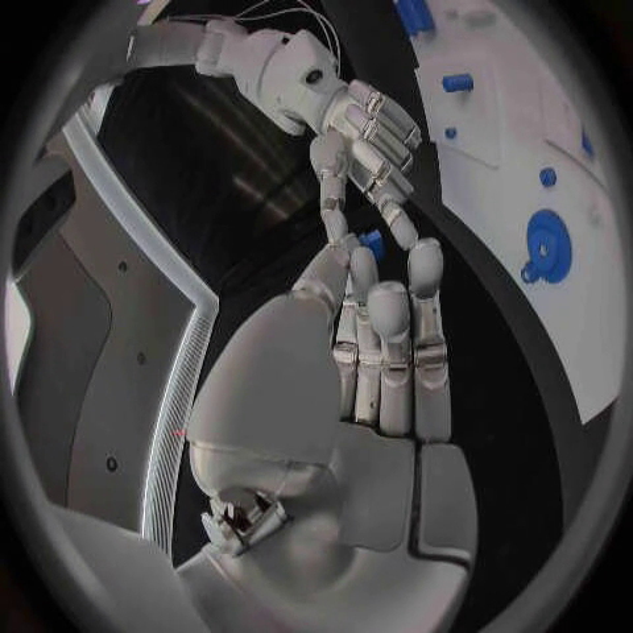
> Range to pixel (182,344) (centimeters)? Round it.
It's 129 centimeters away.
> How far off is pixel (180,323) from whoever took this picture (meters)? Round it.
Pixel (180,323) sits about 1.30 meters away.
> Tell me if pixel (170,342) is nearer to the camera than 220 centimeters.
yes
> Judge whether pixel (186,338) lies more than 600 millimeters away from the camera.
yes
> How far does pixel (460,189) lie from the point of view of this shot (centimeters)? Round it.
21 centimeters from the camera.
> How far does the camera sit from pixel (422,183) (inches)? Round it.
That's 14 inches.
